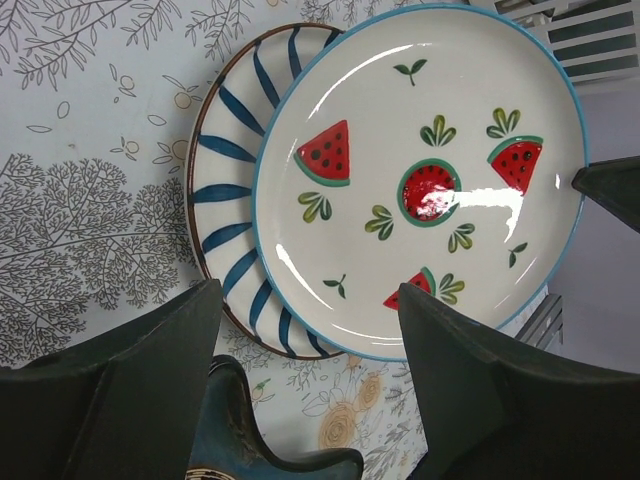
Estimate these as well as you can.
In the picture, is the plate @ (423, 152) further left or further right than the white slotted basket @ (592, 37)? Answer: left
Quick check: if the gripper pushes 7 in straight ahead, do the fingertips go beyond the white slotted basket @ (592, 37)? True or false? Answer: false
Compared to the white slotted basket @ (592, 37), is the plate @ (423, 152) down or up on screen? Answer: down
